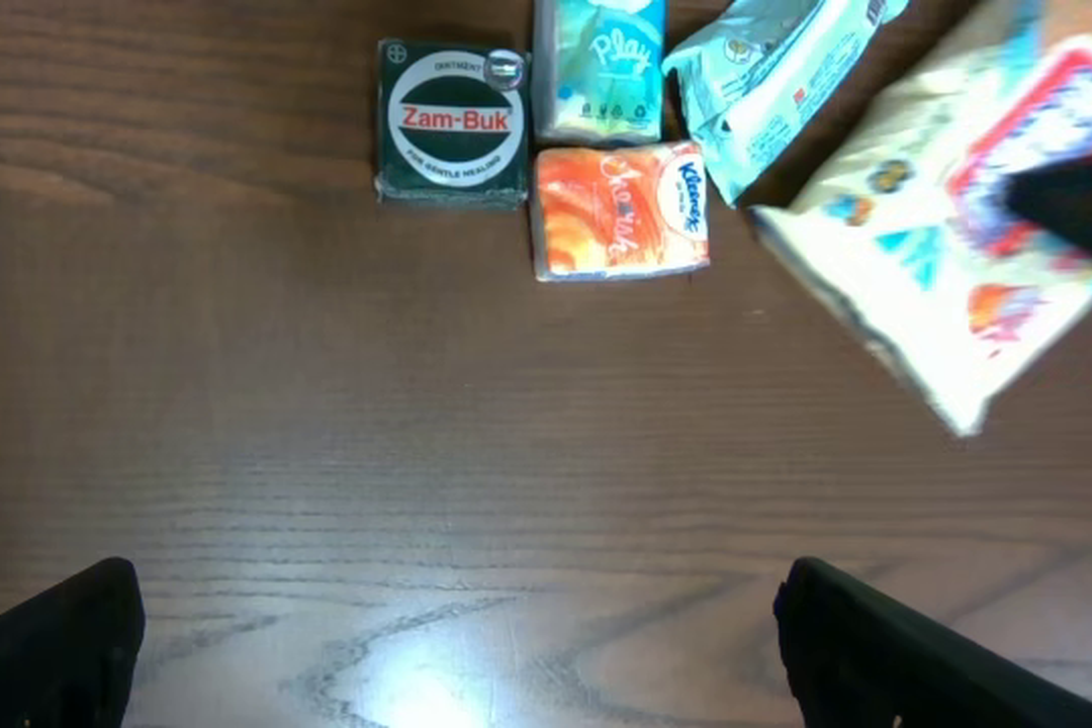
<question>What's the grasp width for the black ointment box?
A. 28 mm B. 62 mm</question>
<answer>B.</answer>
<question>depth of the black ointment box
A. 269 mm B. 426 mm</question>
<answer>A.</answer>
